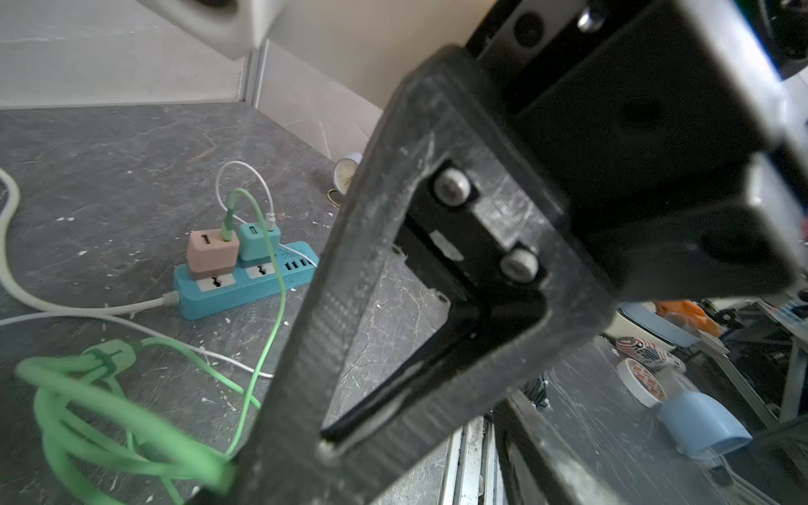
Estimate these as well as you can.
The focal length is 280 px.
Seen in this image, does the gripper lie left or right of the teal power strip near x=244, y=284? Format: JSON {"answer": "right"}
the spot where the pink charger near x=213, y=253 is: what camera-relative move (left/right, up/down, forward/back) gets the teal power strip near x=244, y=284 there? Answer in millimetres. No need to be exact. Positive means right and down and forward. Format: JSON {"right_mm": -12, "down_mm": -35, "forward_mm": -35}
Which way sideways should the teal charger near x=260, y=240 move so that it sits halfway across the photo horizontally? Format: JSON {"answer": "right"}
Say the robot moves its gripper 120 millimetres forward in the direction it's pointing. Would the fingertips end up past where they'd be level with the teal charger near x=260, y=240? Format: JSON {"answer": false}
